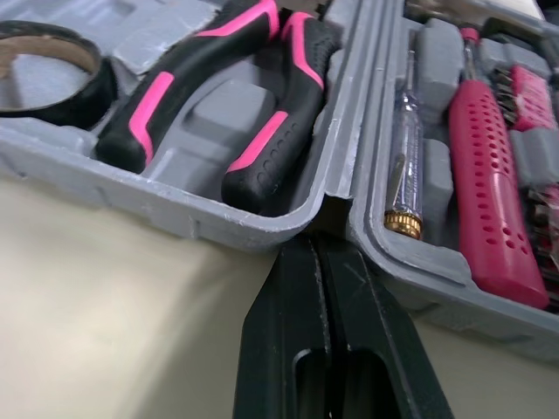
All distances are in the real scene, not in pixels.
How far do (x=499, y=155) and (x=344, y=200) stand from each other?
0.064m

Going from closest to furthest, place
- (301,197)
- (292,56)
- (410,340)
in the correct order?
(410,340), (301,197), (292,56)

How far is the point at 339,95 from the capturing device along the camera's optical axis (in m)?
0.105

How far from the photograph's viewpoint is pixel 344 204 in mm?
87

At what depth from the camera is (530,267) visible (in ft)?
0.289

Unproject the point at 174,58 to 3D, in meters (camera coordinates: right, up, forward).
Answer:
(-0.033, 0.046, 0.102)

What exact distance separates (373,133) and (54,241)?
9.3cm

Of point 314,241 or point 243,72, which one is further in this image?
point 243,72

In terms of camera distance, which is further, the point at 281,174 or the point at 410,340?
the point at 281,174

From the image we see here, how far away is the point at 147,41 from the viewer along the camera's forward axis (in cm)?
10.7

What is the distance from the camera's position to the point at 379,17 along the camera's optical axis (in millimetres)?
143

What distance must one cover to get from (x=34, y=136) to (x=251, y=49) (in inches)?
3.17

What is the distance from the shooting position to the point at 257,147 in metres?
0.086

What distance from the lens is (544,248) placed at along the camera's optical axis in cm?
10.1

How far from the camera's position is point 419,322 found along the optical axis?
98 millimetres

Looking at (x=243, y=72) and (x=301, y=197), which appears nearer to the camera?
(x=301, y=197)

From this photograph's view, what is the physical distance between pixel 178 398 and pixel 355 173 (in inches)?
2.75

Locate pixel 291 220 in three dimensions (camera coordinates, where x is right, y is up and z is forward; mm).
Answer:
(2, -2, 76)

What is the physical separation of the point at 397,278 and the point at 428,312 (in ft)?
0.068

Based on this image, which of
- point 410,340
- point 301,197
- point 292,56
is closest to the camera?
point 410,340

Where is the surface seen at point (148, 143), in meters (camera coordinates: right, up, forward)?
(-0.034, 0.017, 0.087)

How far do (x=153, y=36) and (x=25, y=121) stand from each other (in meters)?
0.050

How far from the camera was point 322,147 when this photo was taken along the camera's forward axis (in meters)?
0.092
